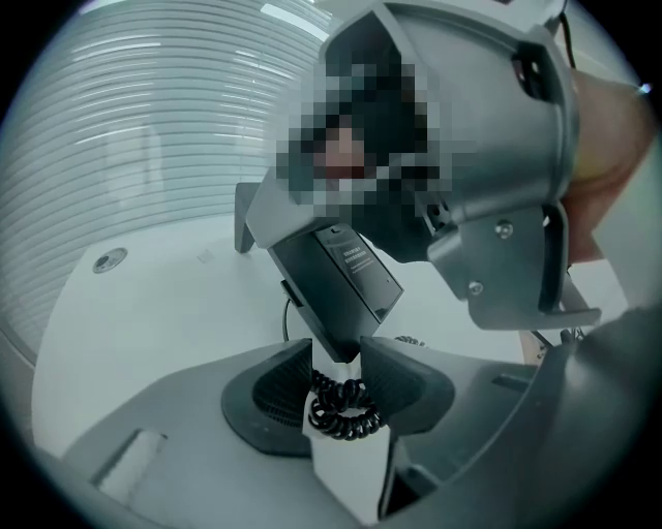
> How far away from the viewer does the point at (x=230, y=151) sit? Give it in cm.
25.8
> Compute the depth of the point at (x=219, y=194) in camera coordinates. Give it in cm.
29.3
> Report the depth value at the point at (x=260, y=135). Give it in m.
0.280
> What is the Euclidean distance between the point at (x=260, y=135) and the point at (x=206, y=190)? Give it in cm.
17.4
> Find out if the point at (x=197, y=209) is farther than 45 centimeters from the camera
No.
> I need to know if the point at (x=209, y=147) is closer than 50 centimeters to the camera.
Yes.
